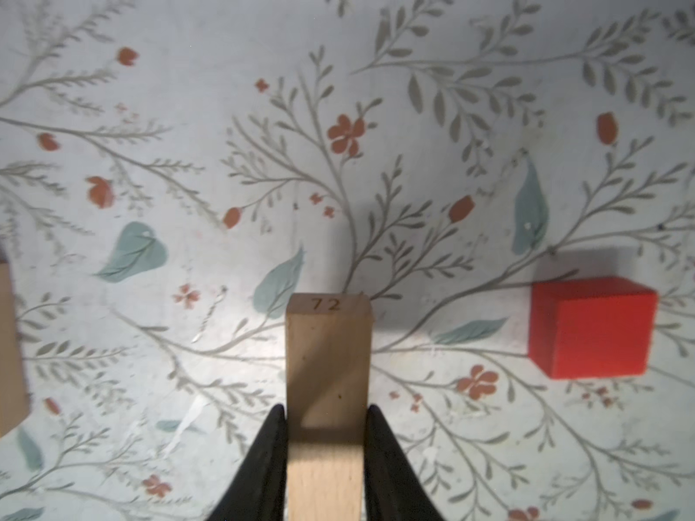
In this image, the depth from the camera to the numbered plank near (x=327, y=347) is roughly 0.083 m.
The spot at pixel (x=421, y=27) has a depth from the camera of 0.094 m.
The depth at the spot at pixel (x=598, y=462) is 0.137 m.
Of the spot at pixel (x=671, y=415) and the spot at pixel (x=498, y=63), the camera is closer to the spot at pixel (x=498, y=63).
